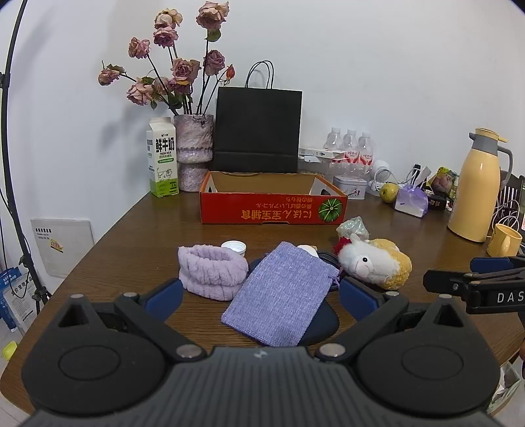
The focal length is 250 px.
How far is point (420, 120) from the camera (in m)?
0.812
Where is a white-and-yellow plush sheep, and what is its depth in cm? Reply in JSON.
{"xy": [375, 261], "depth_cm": 29.5}
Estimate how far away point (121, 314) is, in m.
0.076
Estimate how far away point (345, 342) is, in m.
0.063
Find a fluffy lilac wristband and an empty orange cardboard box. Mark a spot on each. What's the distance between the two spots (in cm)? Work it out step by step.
Fluffy lilac wristband: pixel (211, 270), depth ≈ 27.9 cm
Empty orange cardboard box: pixel (273, 210), depth ≈ 52.2 cm
Gap in the image plane ≈ 11.6 cm
Depth gap = 52.2 - 27.9 = 24.3 cm
Distance = sqrt(gap in the image plane^2 + depth gap^2) = sqrt(11.6^2 + 24.3^2) = 26.9 cm
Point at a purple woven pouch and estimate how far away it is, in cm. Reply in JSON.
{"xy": [282, 295], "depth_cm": 26.6}
